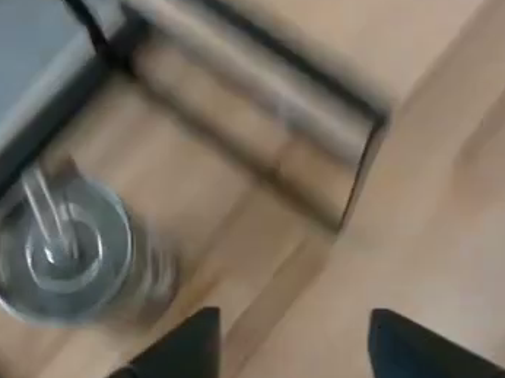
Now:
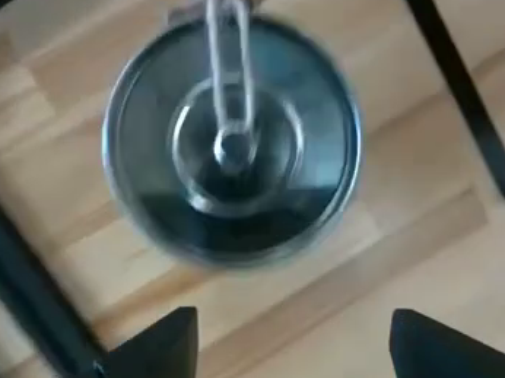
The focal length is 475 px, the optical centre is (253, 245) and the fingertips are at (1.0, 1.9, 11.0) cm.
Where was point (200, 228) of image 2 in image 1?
[65, 304]
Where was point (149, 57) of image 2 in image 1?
[8, 225]
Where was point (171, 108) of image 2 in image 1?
[24, 244]
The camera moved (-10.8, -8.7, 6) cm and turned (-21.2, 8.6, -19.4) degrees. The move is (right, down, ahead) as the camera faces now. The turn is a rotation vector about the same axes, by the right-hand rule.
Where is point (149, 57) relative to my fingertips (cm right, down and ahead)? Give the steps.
Match in image 1: (8, 225)
Lens distortion: small
Corrected for the turn = (8, 225) rotated by (21.2, -8.6, 19.4) degrees = (-72, -91)
Disparity in x = -72 - 149 = -221 px
Pixels from centre = -72 - 253 = -325 px
Depth = (focal length × move right - pixels from centre × move ahead) / disparity = (475 × (-10.8) - (-325) × 6) / (-221) = (-5130 - (-1950)) / (-221) = -3180 / (-221) = 14.4 cm
Right of the camera = (x - centre x) × depth / focal length = (149 - 253) × 14.4 / 475 = -3.2 cm
Down from the camera = (y - centre y) × depth / focal length = (57 - 245) × 14.4 / 475 = -5.7 cm
From the fingertips = (right, down, depth) - fingertips = (-3.2, -5.7, 14.4) - (1.0, 1.9, 11.0) = (-4.2, -7.6, 3.4) cm
Between the fingers? no
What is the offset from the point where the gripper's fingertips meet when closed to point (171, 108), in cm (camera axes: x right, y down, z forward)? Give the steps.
Match in image 1: (24, 244)
Lens distortion: small
Corrected for the turn = (24, 244) rotated by (21.2, -8.6, 19.4) degrees = (-54, -57)
Disparity in x = -54 - 171 = -225 px
Pixels from centre = -54 - 253 = -307 px
Depth = (focal length × move right - pixels from centre × move ahead) / disparity = (475 × (-10.8) - (-307) × 6) / (-225) = (-5130 - (-1842)) / (-225) = -3288 / (-225) = 14.6 cm
Right of the camera = (x - centre x) × depth / focal length = (171 - 253) × 14.6 / 475 = -2.5 cm
Down from the camera = (y - centre y) × depth / focal length = (108 - 245) × 14.6 / 475 = -4.2 cm
From the fingertips = (right, down, depth) - fingertips = (-2.5, -4.2, 14.6) - (1.0, 1.9, 11.0) = (-3.5, -6.1, 3.6) cm
Between the fingers? no
